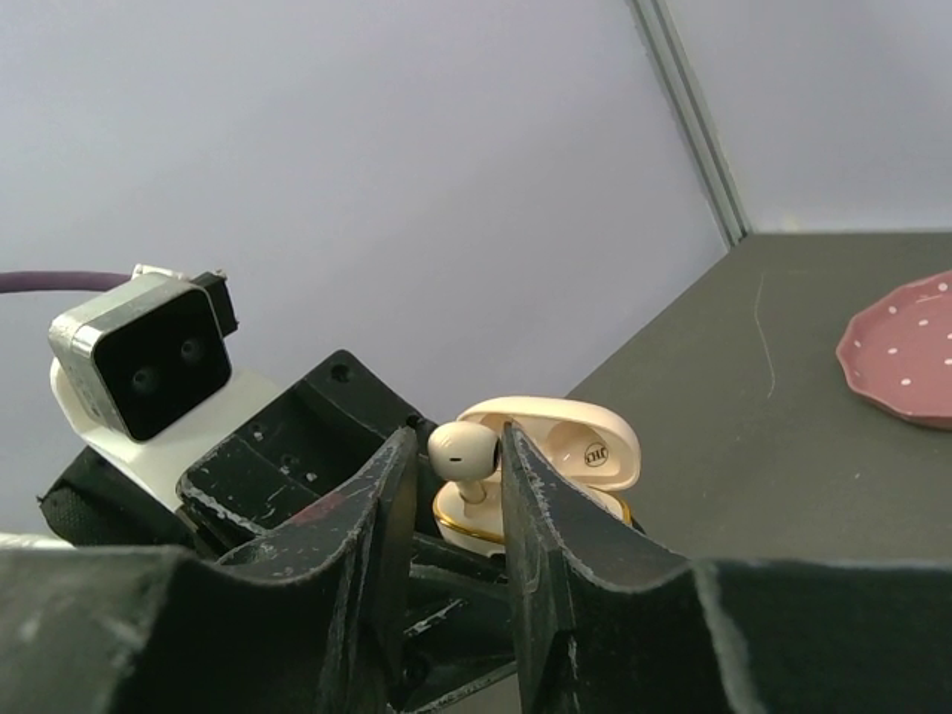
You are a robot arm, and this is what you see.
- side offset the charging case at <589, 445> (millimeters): 33 to the right
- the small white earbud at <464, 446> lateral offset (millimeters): 1 to the right
